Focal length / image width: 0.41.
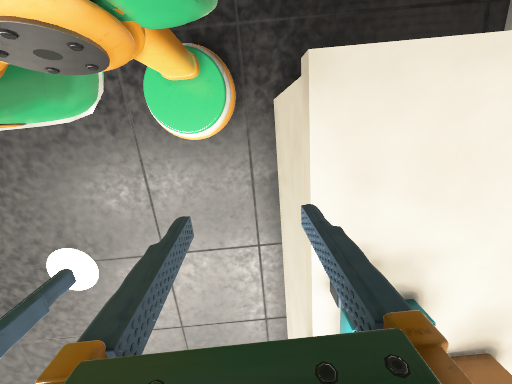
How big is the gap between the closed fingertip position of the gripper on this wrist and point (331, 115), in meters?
0.27

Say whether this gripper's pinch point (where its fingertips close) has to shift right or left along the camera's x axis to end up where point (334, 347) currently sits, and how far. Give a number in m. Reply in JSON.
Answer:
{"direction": "right", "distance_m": 0.025}

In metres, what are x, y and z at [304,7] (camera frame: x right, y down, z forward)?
(0.226, -0.861, 1.042)

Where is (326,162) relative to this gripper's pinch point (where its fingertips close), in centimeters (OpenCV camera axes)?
(12.8, -7.2, 21.7)

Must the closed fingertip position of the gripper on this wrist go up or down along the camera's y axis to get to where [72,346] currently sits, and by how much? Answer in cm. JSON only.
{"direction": "down", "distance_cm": 2.5}

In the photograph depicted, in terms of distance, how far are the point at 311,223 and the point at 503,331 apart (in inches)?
28.56

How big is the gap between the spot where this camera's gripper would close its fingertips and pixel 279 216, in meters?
1.21

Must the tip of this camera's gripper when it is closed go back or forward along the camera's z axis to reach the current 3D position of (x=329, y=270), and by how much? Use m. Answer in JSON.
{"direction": "back", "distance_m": 0.056}

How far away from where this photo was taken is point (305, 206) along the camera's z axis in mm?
161

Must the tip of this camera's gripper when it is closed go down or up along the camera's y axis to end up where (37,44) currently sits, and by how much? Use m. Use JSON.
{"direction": "up", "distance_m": 0.077}

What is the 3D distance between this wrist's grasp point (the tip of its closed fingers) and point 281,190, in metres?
1.03

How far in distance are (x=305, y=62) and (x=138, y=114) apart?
3.545 ft

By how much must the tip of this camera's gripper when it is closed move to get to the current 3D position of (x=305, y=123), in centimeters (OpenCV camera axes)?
(9.3, -14.1, 22.3)

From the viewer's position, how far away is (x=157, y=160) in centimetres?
123.7

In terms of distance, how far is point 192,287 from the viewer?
1501 mm

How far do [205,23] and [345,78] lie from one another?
3.310ft

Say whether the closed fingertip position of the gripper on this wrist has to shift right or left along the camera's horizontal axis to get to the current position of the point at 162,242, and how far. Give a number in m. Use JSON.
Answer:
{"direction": "left", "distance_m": 0.047}

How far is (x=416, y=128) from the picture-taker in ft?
1.22

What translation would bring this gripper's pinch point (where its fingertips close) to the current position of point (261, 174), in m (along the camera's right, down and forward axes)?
(0.038, -0.122, 1.112)

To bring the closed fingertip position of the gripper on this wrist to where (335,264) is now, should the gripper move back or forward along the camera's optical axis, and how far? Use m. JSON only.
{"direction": "back", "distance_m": 0.066}
